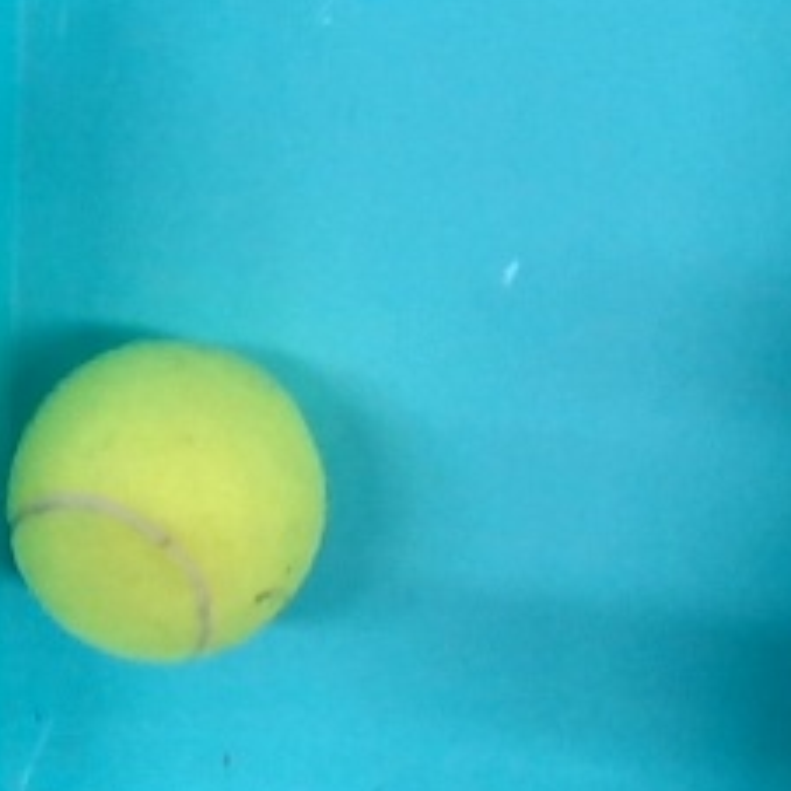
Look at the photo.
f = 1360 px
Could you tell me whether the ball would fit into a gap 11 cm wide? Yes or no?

Yes.

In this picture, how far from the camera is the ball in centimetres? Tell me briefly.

Measured from the camera, the ball is 24.4 cm away.

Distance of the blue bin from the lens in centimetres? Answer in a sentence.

The camera's distance to the blue bin comes out to 25.9 cm.

